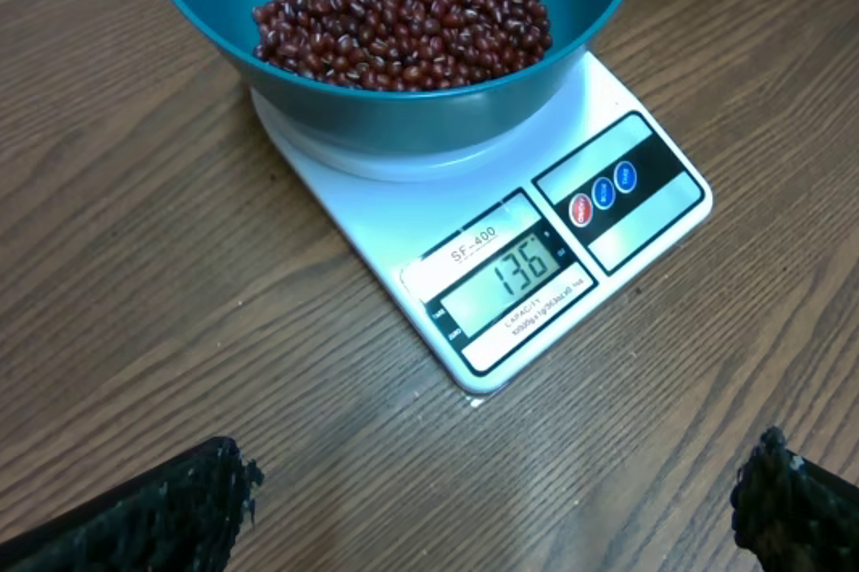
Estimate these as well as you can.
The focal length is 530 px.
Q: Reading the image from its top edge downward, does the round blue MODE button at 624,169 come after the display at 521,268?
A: no
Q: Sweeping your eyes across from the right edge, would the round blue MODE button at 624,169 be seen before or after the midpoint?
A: before
